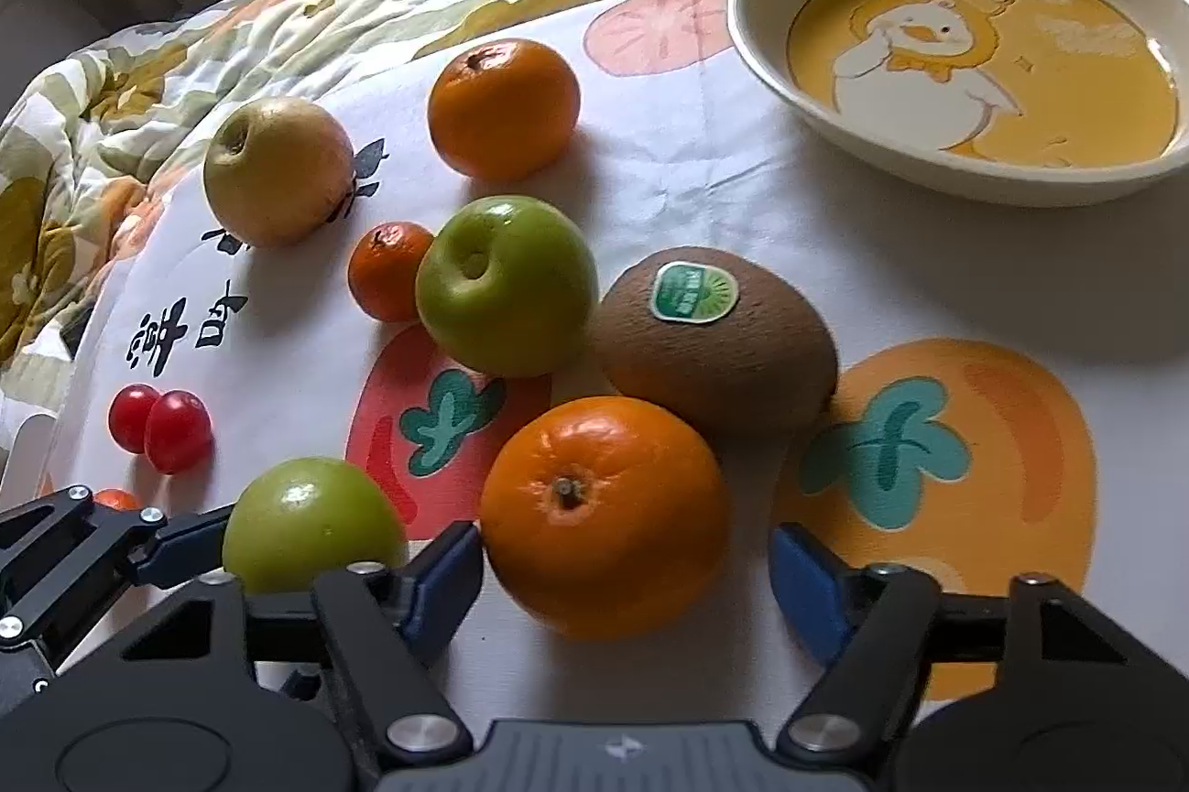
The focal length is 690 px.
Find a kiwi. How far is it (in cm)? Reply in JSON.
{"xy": [718, 347], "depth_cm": 15.8}
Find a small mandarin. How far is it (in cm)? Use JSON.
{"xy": [388, 269], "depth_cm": 22.4}
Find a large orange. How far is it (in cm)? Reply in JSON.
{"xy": [604, 516], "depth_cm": 13.3}
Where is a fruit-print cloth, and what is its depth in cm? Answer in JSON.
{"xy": [1025, 251], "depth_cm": 18.1}
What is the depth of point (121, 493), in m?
0.23
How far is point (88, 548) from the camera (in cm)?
13.7
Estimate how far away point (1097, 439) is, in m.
0.15
